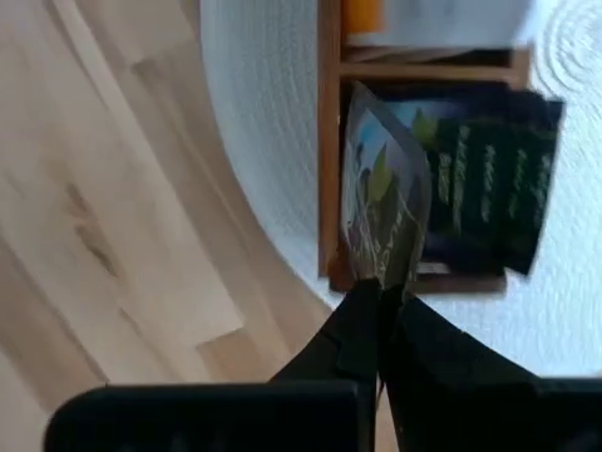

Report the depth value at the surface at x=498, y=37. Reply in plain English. Seen from the camera, the surface at x=498, y=37 lies at a depth of 4.5 in.
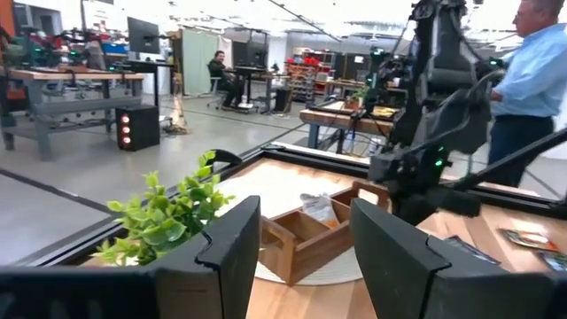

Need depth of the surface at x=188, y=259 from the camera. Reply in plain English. The camera sees the surface at x=188, y=259 at a depth of 2.4 in.
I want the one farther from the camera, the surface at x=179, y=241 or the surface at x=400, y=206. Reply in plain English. Of the two, the surface at x=179, y=241 and the surface at x=400, y=206, the farther is the surface at x=400, y=206.
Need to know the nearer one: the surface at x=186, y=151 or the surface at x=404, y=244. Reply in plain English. Between the surface at x=186, y=151 and the surface at x=404, y=244, the one more in the foreground is the surface at x=404, y=244.
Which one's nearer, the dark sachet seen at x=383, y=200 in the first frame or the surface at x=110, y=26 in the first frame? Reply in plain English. Of the dark sachet seen at x=383, y=200 in the first frame and the surface at x=110, y=26 in the first frame, the camera is closer to the dark sachet seen at x=383, y=200 in the first frame.
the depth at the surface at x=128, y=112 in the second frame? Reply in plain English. The distance from the camera to the surface at x=128, y=112 in the second frame comes out to 136.8 in.
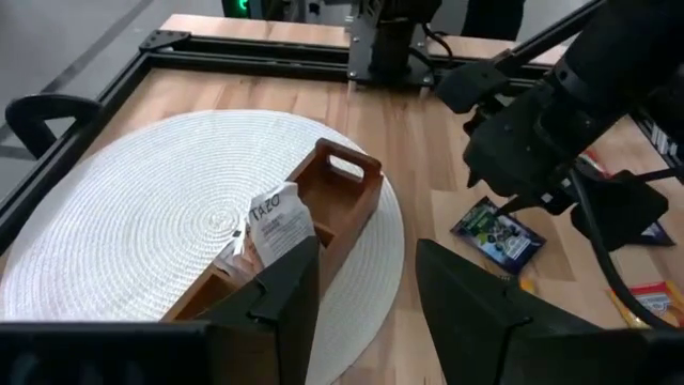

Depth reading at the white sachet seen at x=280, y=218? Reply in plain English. The depth of the white sachet seen at x=280, y=218 is 10.4 in.
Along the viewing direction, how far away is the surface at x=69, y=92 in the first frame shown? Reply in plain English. From where the picture was taken, the surface at x=69, y=92 in the first frame shown is about 8.3 in away.
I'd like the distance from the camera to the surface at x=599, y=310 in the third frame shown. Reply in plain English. The surface at x=599, y=310 in the third frame shown lies at roughly 12.4 in from the camera.
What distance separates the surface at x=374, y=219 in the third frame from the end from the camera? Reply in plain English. The z-distance from the camera to the surface at x=374, y=219 in the third frame from the end is 4.7 in.
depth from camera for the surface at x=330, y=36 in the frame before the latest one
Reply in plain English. The surface at x=330, y=36 in the frame before the latest one sits 200.5 in from the camera.
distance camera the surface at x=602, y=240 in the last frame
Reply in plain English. The camera sees the surface at x=602, y=240 in the last frame at a depth of 9.0 in.
